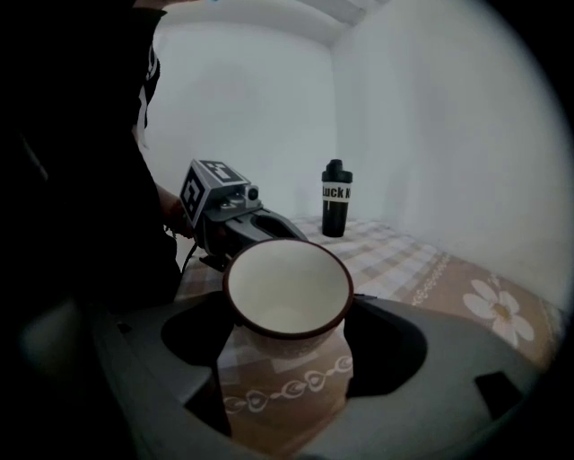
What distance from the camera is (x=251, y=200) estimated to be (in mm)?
187

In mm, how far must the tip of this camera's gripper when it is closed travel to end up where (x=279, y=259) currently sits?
44

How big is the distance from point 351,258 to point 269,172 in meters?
0.495

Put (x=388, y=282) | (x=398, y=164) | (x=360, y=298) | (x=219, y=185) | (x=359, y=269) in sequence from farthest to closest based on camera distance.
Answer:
(x=398, y=164) → (x=359, y=269) → (x=388, y=282) → (x=219, y=185) → (x=360, y=298)

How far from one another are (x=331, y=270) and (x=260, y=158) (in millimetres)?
600

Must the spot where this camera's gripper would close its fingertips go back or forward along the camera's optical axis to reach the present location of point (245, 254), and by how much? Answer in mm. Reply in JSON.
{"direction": "back", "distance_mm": 30}

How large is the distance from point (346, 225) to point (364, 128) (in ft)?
1.444

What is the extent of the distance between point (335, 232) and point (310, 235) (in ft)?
0.241

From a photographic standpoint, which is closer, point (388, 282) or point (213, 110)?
point (388, 282)

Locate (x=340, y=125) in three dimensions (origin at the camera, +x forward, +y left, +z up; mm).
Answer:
(585, -271, 540)

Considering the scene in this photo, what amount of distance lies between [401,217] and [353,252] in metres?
0.280

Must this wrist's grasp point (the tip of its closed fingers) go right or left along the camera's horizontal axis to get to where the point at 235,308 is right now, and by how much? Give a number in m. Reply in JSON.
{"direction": "left", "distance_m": 0.025}

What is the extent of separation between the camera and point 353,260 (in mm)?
263

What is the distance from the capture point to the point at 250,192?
184mm

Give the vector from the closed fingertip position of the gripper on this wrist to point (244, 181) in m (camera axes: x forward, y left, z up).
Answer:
(0.082, 0.058, 0.123)

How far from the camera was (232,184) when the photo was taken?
6.31 inches

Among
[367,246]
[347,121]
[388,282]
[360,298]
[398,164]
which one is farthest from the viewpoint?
[347,121]

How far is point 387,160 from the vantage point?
0.411m

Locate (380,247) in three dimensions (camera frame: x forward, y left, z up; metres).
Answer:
(0.307, -0.236, -0.049)

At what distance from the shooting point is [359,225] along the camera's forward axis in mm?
469

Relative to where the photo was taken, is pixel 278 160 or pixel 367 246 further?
pixel 278 160

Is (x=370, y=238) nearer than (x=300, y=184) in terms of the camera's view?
Yes

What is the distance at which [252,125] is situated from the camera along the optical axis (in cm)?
49.6

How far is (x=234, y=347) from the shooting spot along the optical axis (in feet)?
0.346

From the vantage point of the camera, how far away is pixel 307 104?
531 millimetres

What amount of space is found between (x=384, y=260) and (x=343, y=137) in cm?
63.4

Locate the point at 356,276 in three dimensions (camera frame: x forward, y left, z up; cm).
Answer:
(21.3, -11.7, -8.3)
